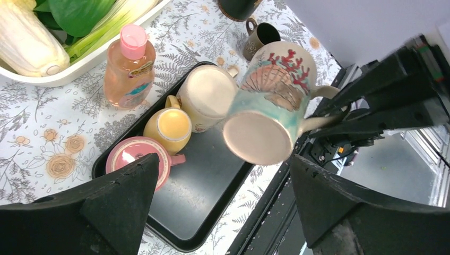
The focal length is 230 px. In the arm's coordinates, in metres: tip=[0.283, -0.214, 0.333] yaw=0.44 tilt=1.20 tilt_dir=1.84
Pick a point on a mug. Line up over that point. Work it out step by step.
Mug: at (266, 122)
Where the gripper would land: (155, 184)
Gap right in the image ≈ 0.055 m
Gap up in the image ≈ 0.042 m
Image right, in the arm's axes = (cos(yaw), sin(yaw)) = (cos(0.44), sin(0.44)) = (0.905, 0.426)
Image up, in the arm's axes = (-sin(yaw), cos(yaw)) = (-0.426, 0.905)
Move = gap right × image right + gap up × image up = 0.055 × (0.905, 0.426) + 0.042 × (-0.426, 0.905) = (0.032, 0.061) m
New position = tip + move = (0.283, -0.214) + (0.032, 0.061) = (0.315, -0.153) m
Distance to move = √(0.032² + 0.061²) = 0.069 m
Lined up before the move (within 0.02 m)? 0.069 ≥ 0.02, so no
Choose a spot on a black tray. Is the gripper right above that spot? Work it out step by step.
Black tray: at (191, 201)
Where the gripper would land: (155, 184)
Gap right in the image ≈ 0.071 m
Gap up in the image ≈ -0.030 m
Image right, in the arm's axes = (cos(yaw), sin(yaw)) = (cos(0.44), sin(0.44)) = (0.905, 0.426)
Image up, in the arm's axes = (-sin(yaw), cos(yaw)) = (-0.426, 0.905)
Move = gap right × image right + gap up × image up = 0.071 × (0.905, 0.426) + (-0.030) × (-0.426, 0.905) = (0.077, 0.003) m
New position = tip + move = (0.283, -0.214) + (0.077, 0.003) = (0.360, -0.211) m
Distance to move = √(0.077² + 0.003²) = 0.077 m
Lined up (within 0.02 m)? 0.077 ≥ 0.02, so no
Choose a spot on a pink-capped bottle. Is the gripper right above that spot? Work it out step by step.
Pink-capped bottle: at (131, 54)
Where the gripper would land: (155, 184)
Gap right in the image ≈ -0.067 m
Gap up in the image ≈ 0.144 m
Image right, in the arm's axes = (cos(yaw), sin(yaw)) = (cos(0.44), sin(0.44)) = (0.905, 0.426)
Image up, in the arm's axes = (-sin(yaw), cos(yaw)) = (-0.426, 0.905)
Move = gap right × image right + gap up × image up = -0.067 × (0.905, 0.426) + 0.144 × (-0.426, 0.905) = (-0.122, 0.102) m
New position = tip + move = (0.283, -0.214) + (-0.122, 0.102) = (0.161, -0.112) m
Distance to move = √((-0.122)² + 0.102²) = 0.159 m
Lined up (within 0.02 m)? 0.159 ≥ 0.02, so no
